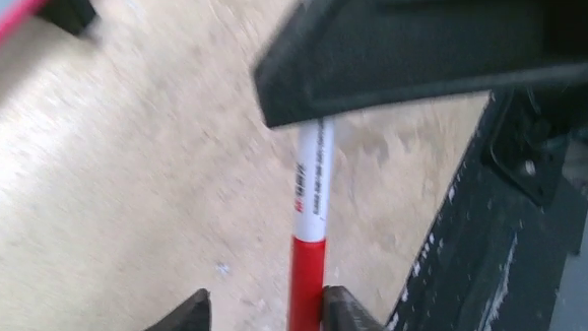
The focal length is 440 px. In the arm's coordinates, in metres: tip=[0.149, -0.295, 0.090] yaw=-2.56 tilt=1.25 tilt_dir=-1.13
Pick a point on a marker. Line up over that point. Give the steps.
Marker: pixel (315, 161)
Where the gripper would land: (272, 293)
Gap right in the image ~ -0.005 m (measured parallel to the ground, though from here the point appears right of the landing spot)
Gap up in the image ~ 0.025 m
Image right, in the arm's axes = (cos(yaw), sin(yaw)) = (cos(-2.56), sin(-2.56)) = (-0.836, -0.549)
Image up, in the arm's axes = (-sin(yaw), cos(yaw)) = (0.549, -0.836)
Move = gap right * image right + gap up * image up = -0.005 * (-0.836, -0.549) + 0.025 * (0.549, -0.836) = (0.018, -0.018) m
Target = tip + move = (0.149, -0.295) + (0.018, -0.018) = (0.167, -0.313) m
Distance to move = sqrt(0.018**2 + (-0.018)**2) = 0.025 m
Lined up to begin with (within 0.02 m)? 0.025 >= 0.02, so no
